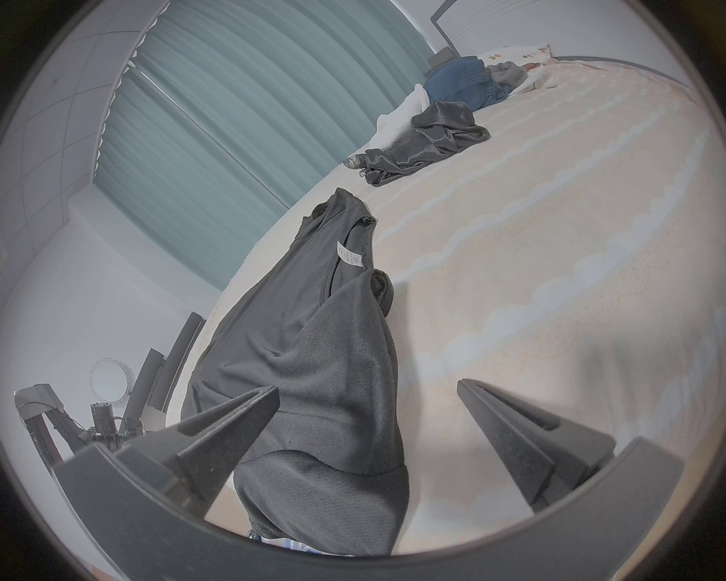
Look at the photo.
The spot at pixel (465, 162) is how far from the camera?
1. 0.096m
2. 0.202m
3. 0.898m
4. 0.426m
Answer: 2
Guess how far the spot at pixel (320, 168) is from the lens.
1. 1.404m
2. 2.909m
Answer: 1
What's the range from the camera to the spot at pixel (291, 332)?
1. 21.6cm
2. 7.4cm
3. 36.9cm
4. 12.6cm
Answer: 1
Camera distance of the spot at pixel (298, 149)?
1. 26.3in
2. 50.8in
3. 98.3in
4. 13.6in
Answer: 2
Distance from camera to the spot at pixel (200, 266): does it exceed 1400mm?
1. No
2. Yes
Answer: 2
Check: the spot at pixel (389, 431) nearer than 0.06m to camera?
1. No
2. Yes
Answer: 1
